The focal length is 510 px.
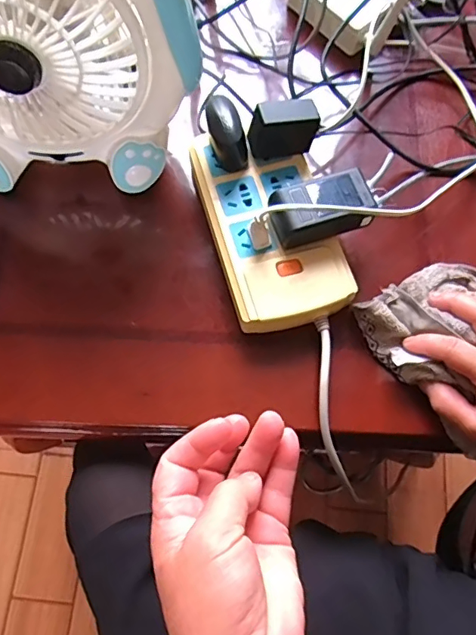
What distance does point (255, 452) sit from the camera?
27.9 centimetres

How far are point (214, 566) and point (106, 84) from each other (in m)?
0.344

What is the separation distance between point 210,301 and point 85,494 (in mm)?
198

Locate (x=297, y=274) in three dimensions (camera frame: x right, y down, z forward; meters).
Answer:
(0.050, -0.036, 0.431)

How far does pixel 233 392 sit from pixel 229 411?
0.017m

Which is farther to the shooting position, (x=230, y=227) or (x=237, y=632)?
(x=230, y=227)

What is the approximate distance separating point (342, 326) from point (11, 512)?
0.702 m

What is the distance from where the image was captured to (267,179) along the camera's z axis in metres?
0.468

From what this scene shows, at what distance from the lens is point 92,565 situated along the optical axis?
419 mm

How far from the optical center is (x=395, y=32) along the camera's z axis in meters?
0.537

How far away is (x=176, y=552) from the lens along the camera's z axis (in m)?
0.234

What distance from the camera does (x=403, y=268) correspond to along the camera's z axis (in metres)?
0.473

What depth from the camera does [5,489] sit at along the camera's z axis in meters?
0.871

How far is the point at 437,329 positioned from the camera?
16.22 inches

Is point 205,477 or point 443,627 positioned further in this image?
point 443,627

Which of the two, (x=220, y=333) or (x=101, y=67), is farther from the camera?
(x=220, y=333)

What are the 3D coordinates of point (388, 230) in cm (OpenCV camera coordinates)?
(14.4, -8.3, 48.7)

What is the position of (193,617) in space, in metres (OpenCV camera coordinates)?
(-0.019, 0.127, 0.215)

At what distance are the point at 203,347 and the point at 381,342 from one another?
0.508ft

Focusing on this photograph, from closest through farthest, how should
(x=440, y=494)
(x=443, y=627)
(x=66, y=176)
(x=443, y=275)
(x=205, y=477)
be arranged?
(x=205, y=477) → (x=443, y=627) → (x=443, y=275) → (x=66, y=176) → (x=440, y=494)

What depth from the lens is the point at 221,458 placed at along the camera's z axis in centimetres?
29.9

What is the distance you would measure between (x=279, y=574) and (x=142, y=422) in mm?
206

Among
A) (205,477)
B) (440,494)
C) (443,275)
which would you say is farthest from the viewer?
(440,494)
